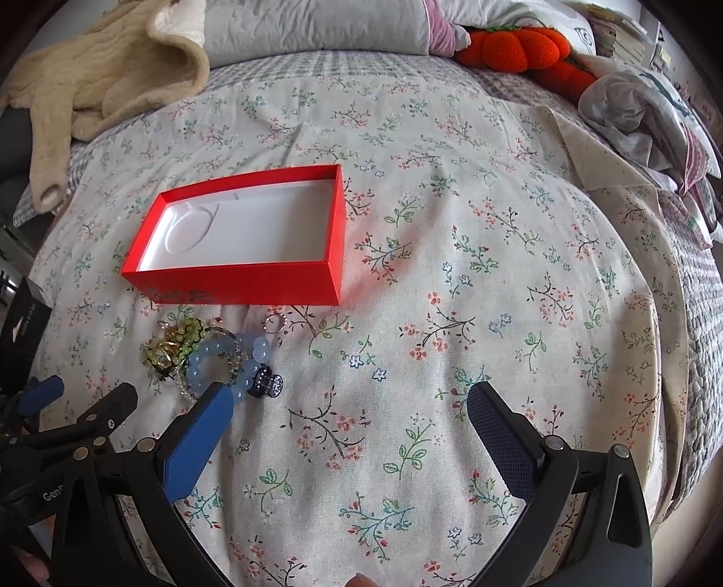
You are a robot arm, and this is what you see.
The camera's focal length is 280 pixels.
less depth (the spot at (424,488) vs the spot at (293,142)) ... the spot at (424,488)
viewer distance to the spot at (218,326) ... 0.209 m
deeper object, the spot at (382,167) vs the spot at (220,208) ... the spot at (382,167)
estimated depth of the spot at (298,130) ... 0.331 m
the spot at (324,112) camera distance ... 0.344 m
